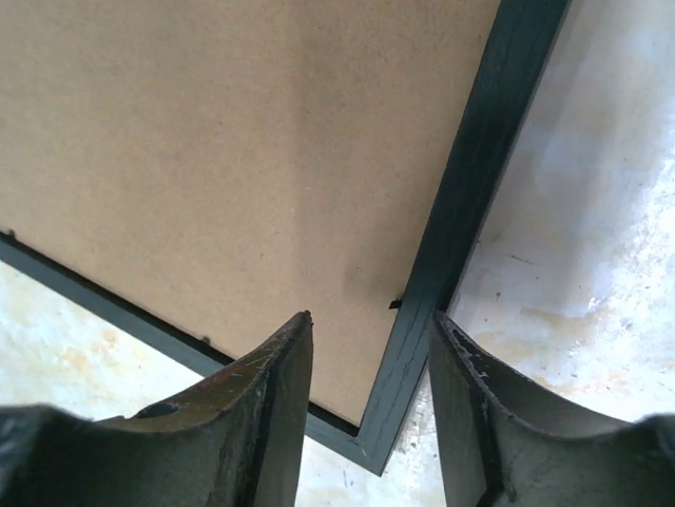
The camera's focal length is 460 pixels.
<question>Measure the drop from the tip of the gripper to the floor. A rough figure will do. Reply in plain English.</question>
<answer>To bring its tips level with the floor, the hand must descend 21mm.</answer>
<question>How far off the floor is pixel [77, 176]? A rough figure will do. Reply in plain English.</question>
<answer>Pixel [77, 176] is 0mm above the floor.</answer>
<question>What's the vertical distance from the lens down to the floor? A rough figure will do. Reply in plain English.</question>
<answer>The lens's height over the floor is 140mm.</answer>
